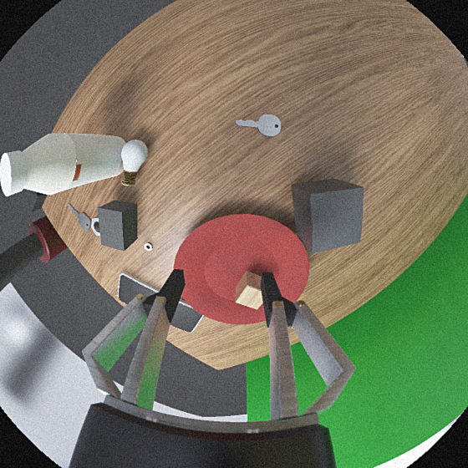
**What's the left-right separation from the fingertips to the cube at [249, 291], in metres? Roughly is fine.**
0.03 metres to the right.

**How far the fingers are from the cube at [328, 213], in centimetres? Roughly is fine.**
11 centimetres.

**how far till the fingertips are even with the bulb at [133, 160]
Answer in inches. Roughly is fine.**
2 inches.

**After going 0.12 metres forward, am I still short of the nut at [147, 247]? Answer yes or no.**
No.

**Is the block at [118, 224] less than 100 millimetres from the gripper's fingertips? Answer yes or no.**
No.

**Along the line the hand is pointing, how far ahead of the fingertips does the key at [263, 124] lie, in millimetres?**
73 millimetres.

